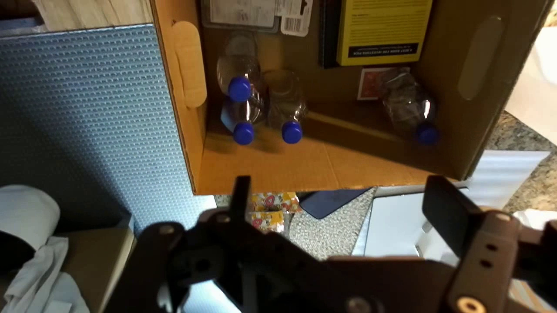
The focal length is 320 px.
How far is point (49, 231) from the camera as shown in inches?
69.02

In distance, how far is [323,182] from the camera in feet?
1.48

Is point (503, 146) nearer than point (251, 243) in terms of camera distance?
No

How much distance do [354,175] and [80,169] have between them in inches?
68.28

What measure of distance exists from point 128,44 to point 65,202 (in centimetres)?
107.4

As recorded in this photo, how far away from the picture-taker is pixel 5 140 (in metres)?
1.57

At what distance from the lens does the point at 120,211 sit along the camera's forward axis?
194.6 cm

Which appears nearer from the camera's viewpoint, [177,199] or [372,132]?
[372,132]

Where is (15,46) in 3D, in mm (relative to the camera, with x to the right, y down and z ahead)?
(-1098, -459, 1324)

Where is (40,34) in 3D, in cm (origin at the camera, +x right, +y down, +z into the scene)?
(-98.7, -50.2, 131.1)

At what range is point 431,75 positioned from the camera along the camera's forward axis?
531mm

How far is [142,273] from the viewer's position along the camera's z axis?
0.286ft

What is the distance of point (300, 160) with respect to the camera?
0.49m

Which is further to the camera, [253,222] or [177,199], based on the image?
[177,199]

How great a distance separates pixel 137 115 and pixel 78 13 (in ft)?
1.59

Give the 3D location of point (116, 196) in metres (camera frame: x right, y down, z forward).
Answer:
(-0.959, 0.230, 1.870)

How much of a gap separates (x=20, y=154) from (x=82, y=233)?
543 mm

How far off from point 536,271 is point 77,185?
2083 mm

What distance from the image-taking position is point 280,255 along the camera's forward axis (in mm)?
88

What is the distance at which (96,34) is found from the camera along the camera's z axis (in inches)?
52.57

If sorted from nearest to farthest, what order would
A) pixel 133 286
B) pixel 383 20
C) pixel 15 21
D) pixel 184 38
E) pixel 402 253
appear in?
pixel 133 286
pixel 184 38
pixel 383 20
pixel 402 253
pixel 15 21

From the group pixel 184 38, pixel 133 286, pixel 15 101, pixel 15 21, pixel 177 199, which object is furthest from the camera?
pixel 177 199

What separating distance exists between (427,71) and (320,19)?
204 millimetres
